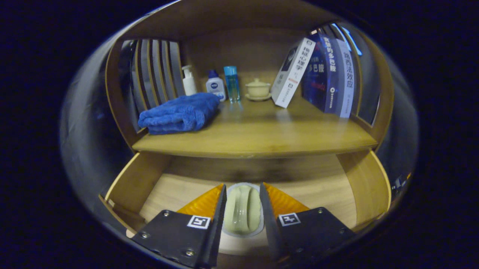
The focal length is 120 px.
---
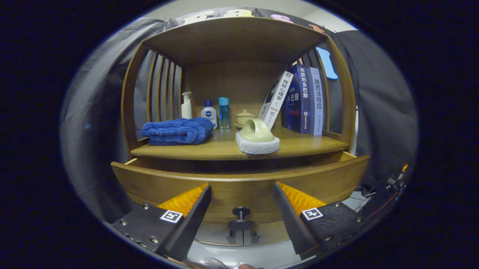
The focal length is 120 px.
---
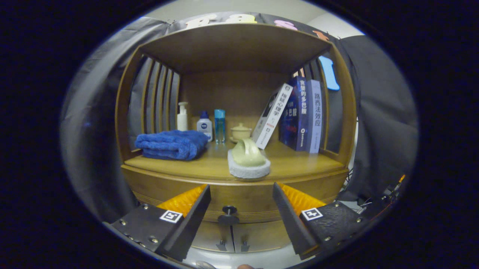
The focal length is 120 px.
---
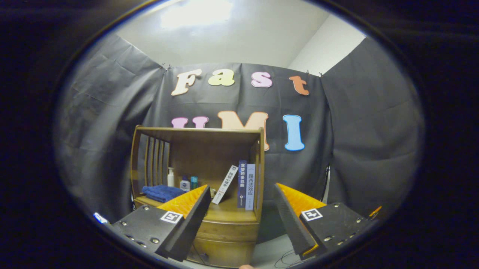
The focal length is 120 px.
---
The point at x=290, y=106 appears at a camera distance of ninety-one centimetres.
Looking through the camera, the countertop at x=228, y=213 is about forty-three centimetres away.
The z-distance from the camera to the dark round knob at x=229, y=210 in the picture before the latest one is nineteen centimetres.
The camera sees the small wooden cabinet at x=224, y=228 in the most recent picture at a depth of thirty-two centimetres.
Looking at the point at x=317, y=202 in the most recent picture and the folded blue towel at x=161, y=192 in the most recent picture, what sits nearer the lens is the point at x=317, y=202 in the most recent picture.
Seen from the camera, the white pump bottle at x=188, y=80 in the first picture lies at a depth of thirty-six centimetres.
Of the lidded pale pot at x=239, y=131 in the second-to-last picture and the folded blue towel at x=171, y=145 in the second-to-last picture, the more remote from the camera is the lidded pale pot.
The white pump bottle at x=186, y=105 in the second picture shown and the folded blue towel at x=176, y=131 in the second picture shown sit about twenty-six centimetres from each other.
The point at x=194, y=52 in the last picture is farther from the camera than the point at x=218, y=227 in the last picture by eighty-three centimetres.
